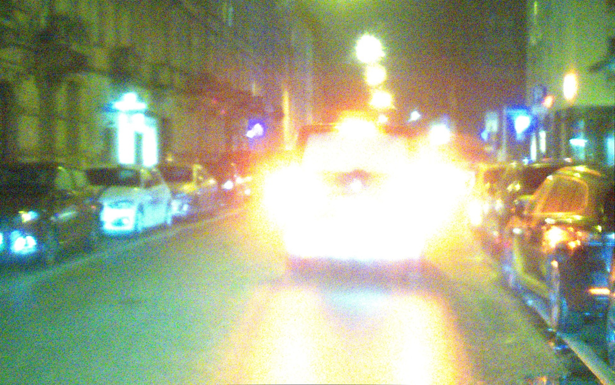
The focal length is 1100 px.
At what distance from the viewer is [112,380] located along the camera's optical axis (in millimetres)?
7538

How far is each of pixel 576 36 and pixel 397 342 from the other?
36.2 meters

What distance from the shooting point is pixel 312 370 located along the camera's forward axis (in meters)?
7.76

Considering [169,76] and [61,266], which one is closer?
[61,266]

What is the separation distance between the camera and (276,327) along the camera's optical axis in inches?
379

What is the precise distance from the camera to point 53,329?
9.81 meters

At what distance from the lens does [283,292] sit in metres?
12.5

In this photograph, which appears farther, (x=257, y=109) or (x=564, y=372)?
(x=257, y=109)

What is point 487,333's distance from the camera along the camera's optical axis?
9754mm

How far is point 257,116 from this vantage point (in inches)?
2599

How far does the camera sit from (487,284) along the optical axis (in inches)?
521

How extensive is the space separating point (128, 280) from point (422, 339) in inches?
207

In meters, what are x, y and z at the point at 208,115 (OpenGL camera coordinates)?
(-4.86, 3.64, -55.23)

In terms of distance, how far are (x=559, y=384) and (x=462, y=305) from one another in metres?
3.83

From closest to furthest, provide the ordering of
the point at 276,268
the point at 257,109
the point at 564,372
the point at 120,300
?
the point at 564,372 < the point at 120,300 < the point at 276,268 < the point at 257,109

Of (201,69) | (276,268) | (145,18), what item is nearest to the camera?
(276,268)

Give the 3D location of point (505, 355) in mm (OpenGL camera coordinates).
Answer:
(1568, -1300, -8619)

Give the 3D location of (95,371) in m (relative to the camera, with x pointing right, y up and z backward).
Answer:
(-1.49, -1.29, -7.80)

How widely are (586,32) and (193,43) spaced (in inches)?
714

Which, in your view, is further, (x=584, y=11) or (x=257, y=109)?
(x=257, y=109)

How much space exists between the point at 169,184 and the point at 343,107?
34.4ft

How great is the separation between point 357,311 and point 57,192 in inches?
258

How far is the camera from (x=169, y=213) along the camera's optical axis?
76.1ft
